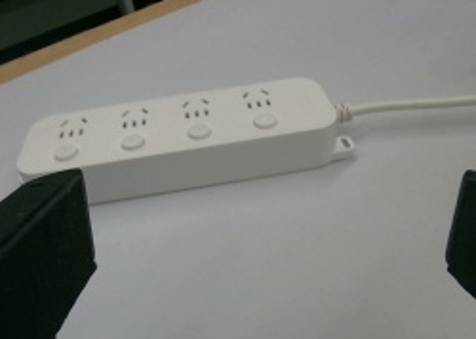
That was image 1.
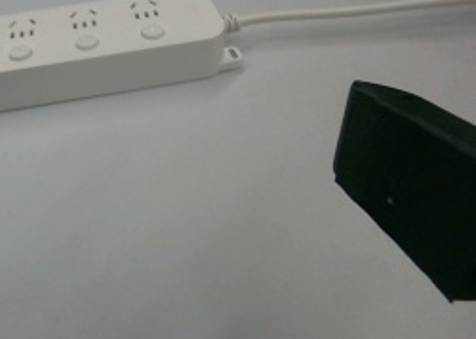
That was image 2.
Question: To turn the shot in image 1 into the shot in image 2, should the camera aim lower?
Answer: yes

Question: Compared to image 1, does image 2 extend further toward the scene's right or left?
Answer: right

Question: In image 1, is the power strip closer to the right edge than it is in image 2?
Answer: yes

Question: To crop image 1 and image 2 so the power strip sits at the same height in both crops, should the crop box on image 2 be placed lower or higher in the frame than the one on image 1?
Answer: higher

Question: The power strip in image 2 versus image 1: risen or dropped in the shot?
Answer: risen

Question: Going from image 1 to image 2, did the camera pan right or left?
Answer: right

